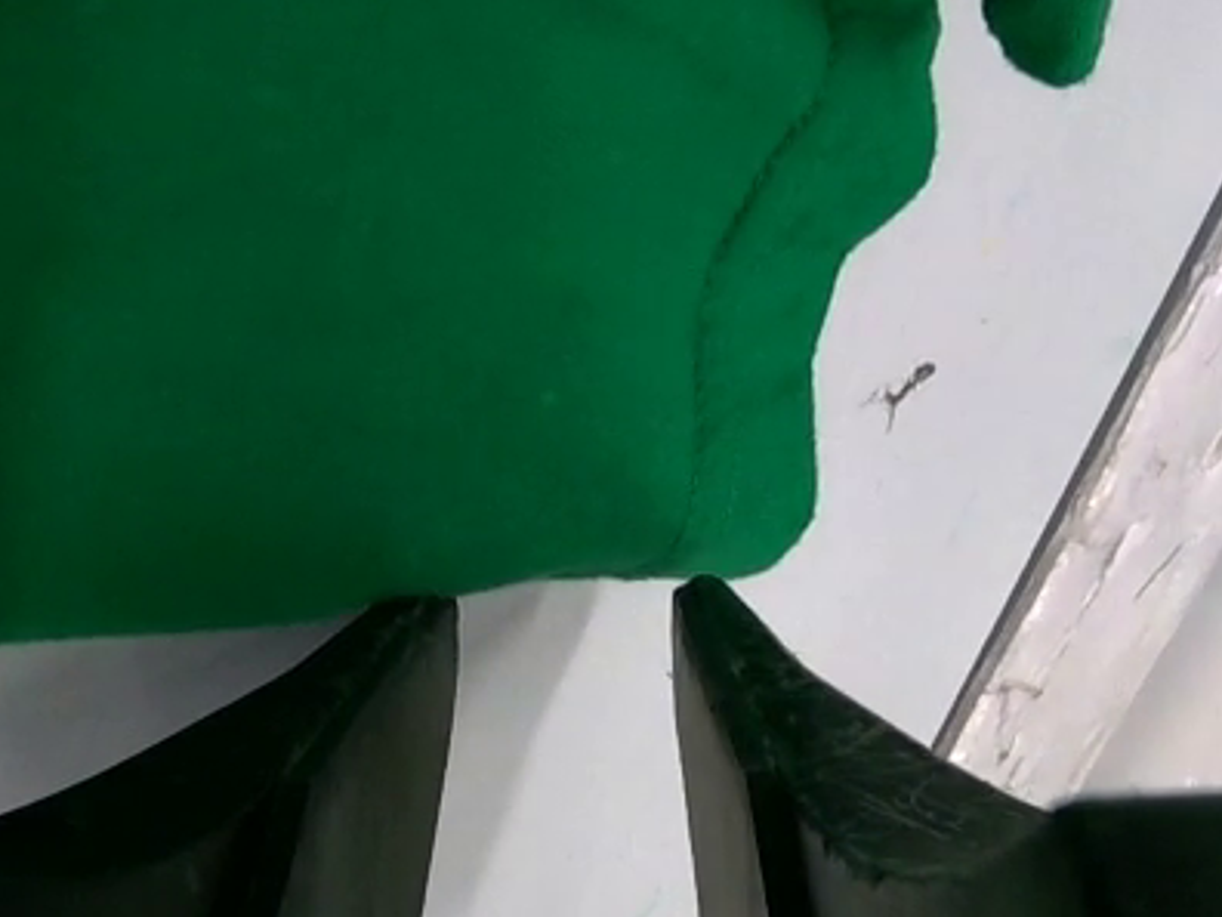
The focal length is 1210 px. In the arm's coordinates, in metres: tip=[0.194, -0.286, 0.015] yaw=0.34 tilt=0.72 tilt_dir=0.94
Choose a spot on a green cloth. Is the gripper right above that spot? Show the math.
Green cloth: at (226, 159)
Where the gripper would land: (543, 580)
Error right in the picture ≈ -0.030 m
Error up in the picture ≈ 0.057 m
Picture right, in the arm's axes = (cos(yaw), sin(yaw)) = (cos(0.34), sin(0.34)) = (0.943, 0.333)
Picture up, in the arm's axes = (-sin(yaw), cos(yaw)) = (-0.333, 0.943)
Move = error right × picture right + error up × picture up = -0.030 × (0.943, 0.333) + 0.057 × (-0.333, 0.943) = (-0.047, 0.044) m
New position = tip + move = (0.194, -0.286) + (-0.047, 0.044) = (0.147, -0.242) m
Length of the move = √((-0.047)² + 0.044²) = 0.064 m
Lined up (within 0.02 m)? 0.064 ≥ 0.02, so no
